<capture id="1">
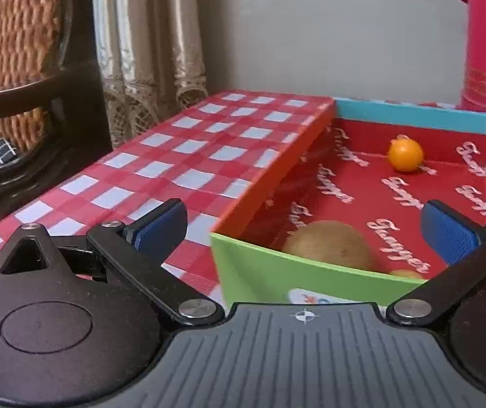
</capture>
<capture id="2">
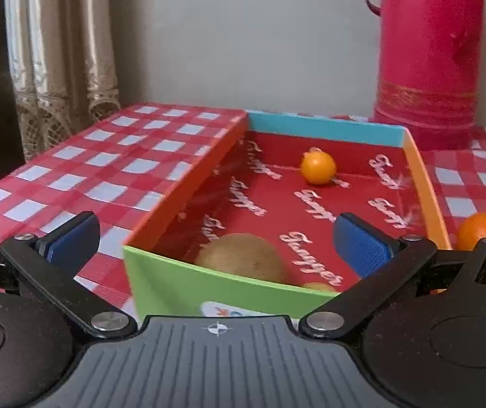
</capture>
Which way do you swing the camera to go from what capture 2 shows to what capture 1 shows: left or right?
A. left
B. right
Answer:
A. left
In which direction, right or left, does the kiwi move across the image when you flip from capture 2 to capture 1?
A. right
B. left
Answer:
A. right
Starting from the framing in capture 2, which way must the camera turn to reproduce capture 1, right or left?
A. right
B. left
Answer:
B. left
